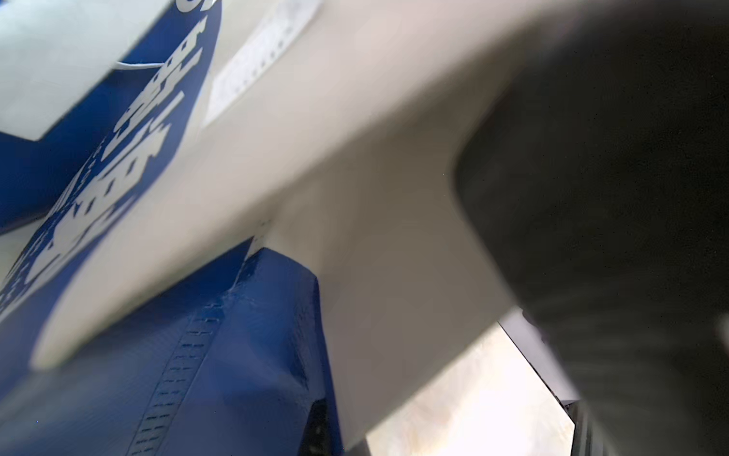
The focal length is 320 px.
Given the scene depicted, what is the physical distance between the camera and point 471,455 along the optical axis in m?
0.352

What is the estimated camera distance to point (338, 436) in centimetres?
7.3

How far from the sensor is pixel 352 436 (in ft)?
0.240

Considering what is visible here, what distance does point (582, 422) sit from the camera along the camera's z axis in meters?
0.556

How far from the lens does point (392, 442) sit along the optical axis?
29.2 cm

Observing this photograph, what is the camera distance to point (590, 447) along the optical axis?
20.26 inches

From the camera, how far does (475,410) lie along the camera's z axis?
0.403 meters

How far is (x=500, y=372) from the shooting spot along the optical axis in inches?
19.69
